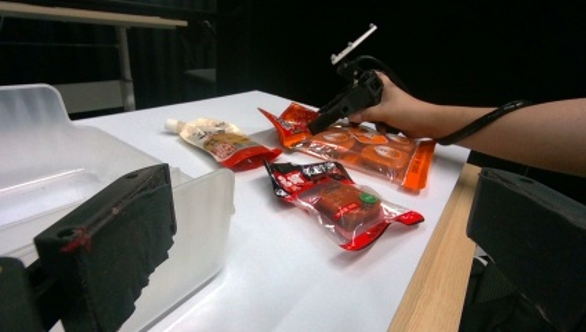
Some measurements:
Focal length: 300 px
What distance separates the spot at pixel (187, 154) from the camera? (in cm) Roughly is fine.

39 centimetres

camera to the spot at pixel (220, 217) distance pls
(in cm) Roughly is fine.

18 centimetres

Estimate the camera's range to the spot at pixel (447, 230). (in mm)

339 millimetres

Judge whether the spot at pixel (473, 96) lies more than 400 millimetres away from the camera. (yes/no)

Yes

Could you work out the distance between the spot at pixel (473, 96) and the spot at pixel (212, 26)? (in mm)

1273 millimetres

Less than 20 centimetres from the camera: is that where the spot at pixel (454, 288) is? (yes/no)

No

